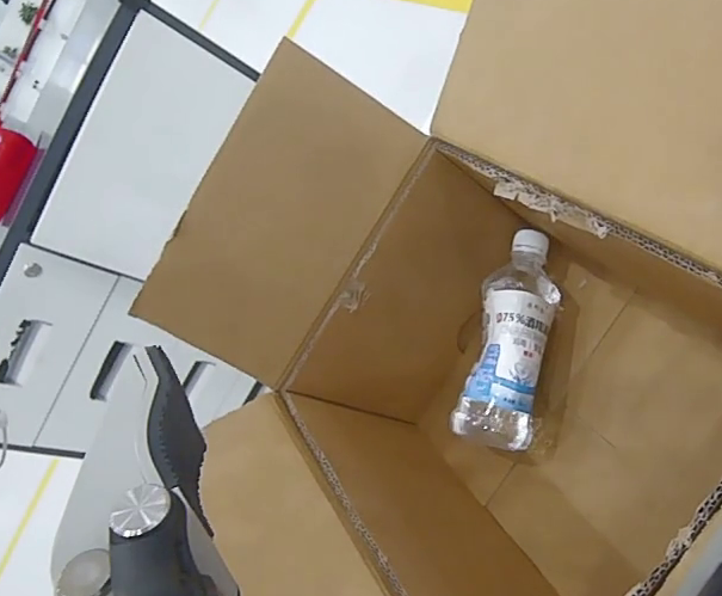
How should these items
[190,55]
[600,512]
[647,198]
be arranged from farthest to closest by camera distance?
[190,55], [600,512], [647,198]

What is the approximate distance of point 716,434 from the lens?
34.5 centimetres

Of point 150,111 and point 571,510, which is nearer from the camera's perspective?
point 571,510

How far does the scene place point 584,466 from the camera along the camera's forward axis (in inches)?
16.12

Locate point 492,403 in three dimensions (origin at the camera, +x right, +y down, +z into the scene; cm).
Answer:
(9.3, 8.6, 41.9)

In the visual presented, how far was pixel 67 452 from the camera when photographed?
3.216 ft

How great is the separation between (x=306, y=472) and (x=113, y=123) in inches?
24.00

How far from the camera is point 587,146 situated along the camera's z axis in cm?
28.9

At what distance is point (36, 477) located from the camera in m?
2.78

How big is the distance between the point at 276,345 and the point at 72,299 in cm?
55.0

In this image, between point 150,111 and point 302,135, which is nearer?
point 302,135

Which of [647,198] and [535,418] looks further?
[535,418]

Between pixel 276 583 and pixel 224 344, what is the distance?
17.7cm

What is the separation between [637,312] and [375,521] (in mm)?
240

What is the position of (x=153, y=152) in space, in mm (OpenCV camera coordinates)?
(-290, -189, 851)

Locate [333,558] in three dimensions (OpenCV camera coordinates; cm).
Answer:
(-1.7, 15.4, 34.0)

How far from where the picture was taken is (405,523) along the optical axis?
14.96 inches

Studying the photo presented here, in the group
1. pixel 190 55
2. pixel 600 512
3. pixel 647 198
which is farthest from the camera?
pixel 190 55

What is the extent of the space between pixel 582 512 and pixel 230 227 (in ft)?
1.07

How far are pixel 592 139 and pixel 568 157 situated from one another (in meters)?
0.02

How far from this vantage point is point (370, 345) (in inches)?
19.07

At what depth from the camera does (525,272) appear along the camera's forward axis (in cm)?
43.6

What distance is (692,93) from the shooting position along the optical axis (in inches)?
9.45
